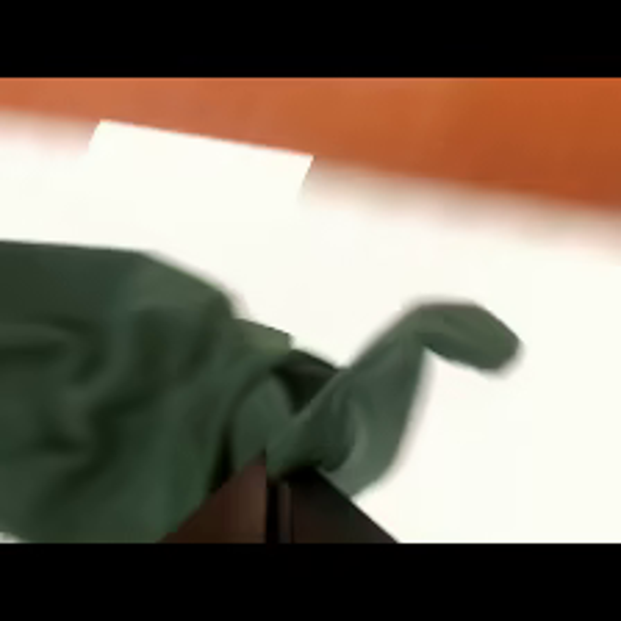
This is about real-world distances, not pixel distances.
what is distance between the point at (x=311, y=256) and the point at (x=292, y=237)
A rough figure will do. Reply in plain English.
Around 33 millimeters, point to point.

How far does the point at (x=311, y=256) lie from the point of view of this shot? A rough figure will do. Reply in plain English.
The camera is 699 millimeters from the point at (x=311, y=256).

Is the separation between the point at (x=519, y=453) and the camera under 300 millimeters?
no

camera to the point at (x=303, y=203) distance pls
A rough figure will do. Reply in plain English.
716 millimeters, roughly.

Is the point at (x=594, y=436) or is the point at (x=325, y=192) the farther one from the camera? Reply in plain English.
It would be the point at (x=325, y=192).

